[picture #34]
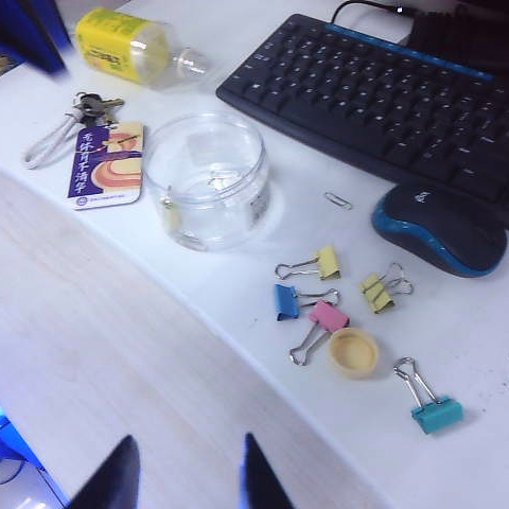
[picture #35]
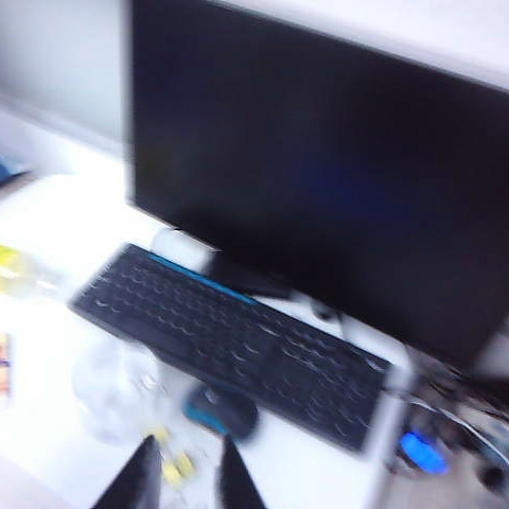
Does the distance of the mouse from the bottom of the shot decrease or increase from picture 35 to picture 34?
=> increase
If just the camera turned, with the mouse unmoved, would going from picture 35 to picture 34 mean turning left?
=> yes
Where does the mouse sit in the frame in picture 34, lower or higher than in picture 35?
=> higher
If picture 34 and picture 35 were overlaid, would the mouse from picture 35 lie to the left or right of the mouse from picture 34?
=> left
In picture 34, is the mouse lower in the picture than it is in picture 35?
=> no
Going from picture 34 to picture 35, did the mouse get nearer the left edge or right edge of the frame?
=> left edge
